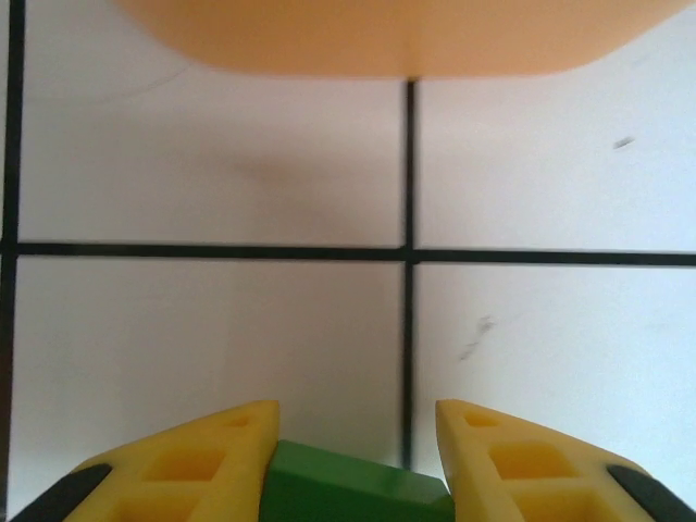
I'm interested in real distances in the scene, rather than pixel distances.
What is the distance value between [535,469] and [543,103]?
0.295 feet

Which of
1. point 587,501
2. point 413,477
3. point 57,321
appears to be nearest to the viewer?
point 587,501

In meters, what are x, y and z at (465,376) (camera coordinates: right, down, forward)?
(0.031, 0.029, 0.110)

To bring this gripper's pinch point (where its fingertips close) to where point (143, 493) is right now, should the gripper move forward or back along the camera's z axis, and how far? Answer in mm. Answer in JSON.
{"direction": "back", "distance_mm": 36}

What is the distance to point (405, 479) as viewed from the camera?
3.33 inches

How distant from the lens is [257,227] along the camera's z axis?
108mm

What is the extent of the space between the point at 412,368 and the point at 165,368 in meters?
0.062

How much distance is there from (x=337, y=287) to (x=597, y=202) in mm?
73

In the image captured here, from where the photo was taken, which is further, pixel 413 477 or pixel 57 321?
pixel 57 321

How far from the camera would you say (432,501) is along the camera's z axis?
0.077 meters

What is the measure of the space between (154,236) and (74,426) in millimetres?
51

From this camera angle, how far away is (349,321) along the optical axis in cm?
10.9

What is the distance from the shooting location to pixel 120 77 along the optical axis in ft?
0.353

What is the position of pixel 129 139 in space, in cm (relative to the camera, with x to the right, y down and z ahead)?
(-5.4, -3.1, 10.7)

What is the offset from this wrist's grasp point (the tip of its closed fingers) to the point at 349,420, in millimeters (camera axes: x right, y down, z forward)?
(0, 5, 15)

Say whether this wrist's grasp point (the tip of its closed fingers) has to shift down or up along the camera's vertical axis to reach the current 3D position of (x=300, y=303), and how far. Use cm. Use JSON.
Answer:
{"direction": "up", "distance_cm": 2.4}

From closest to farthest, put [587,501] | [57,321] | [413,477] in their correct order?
[587,501] → [413,477] → [57,321]

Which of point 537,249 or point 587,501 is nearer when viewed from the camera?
point 587,501

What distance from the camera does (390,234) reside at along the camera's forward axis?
0.110m

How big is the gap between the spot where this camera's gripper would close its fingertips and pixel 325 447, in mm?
20

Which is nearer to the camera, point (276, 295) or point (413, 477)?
point (413, 477)

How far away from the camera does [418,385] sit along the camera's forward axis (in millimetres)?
110

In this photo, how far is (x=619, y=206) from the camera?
114mm

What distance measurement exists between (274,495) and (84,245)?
0.247ft

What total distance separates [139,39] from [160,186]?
38 millimetres

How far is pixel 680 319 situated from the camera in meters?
0.114

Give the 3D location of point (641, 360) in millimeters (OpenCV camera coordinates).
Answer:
(78, 26, 113)
